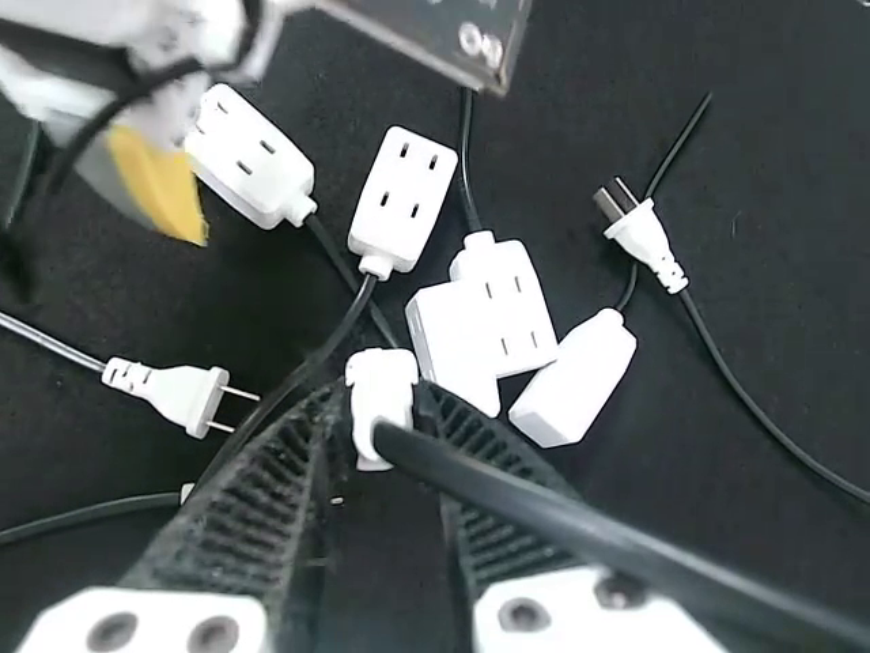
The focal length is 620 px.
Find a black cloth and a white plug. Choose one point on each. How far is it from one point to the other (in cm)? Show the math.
Black cloth: at (766, 196), depth ≈ 28.5 cm
White plug: at (239, 153), depth ≈ 22.3 cm
Gap in the image plane ≈ 22.3 cm
Depth gap = 28.5 - 22.3 = 6.2 cm
Straight-line distance = sqrt(gap in the image plane^2 + depth gap^2) = sqrt(22.3^2 + 6.2^2) = 23.1 cm
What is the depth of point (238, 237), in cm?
23.4
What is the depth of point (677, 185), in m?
0.28
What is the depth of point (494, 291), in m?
0.22
